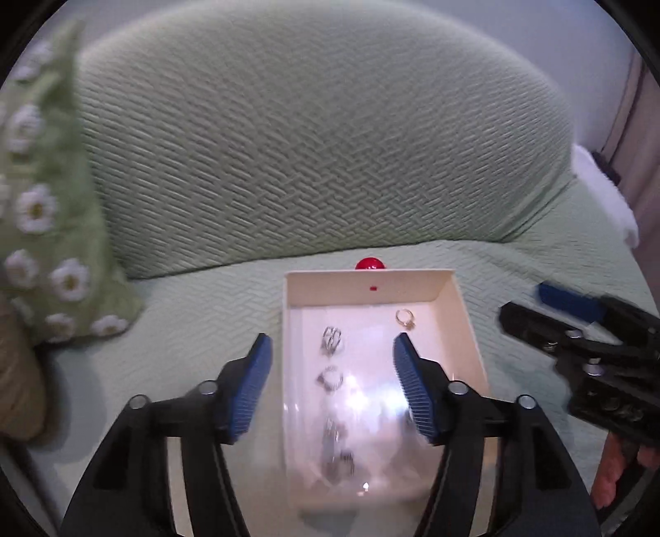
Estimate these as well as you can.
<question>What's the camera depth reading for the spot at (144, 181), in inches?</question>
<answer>8.2in</answer>
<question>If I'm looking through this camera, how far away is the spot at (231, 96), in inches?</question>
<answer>7.4in</answer>
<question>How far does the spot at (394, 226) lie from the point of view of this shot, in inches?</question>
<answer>12.6in</answer>
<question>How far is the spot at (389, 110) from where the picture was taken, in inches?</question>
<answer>8.9in</answer>
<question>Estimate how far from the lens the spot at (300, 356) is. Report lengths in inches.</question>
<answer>9.2in</answer>
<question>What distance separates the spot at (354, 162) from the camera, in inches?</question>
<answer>10.0in</answer>
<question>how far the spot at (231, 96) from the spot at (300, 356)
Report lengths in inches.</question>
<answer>10.3in</answer>
